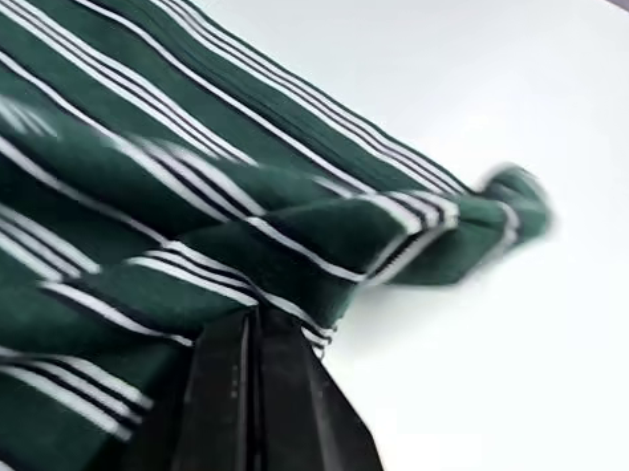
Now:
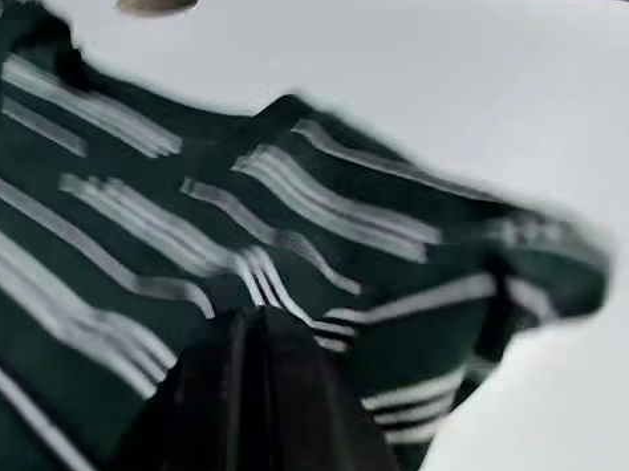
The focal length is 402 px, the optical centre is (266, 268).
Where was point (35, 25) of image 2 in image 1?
out of view
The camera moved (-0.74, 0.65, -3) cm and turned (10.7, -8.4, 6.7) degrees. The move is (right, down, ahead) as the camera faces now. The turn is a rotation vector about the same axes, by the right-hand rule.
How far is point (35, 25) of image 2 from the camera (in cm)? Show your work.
In image 1: out of view, so can't triangulate
Depth by eye: about 25.0 cm
